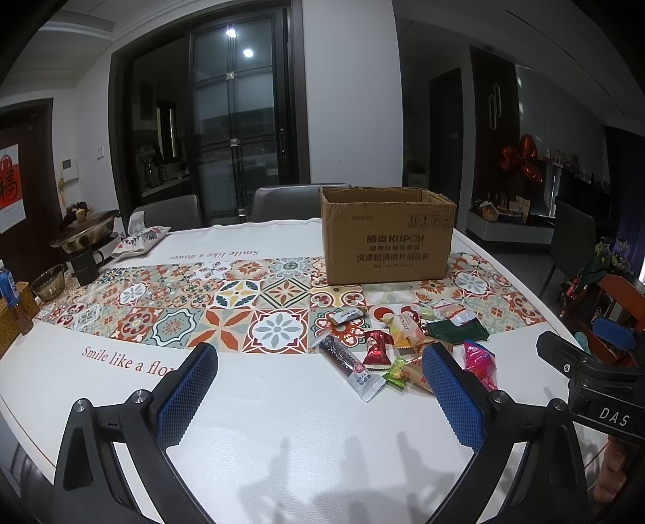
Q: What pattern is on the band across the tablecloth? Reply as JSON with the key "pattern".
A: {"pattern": "floral and geometric tiles"}
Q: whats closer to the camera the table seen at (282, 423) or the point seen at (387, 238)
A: table
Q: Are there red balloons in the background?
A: Yes, there are.
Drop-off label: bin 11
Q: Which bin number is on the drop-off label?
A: Bin 11
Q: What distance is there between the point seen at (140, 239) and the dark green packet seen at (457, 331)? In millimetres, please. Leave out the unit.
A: 839
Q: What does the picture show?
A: A two-jawed gripper reaches over a white table with a cardboard box and a pile of small colourful packets, in a room with dark-framed glass doors.
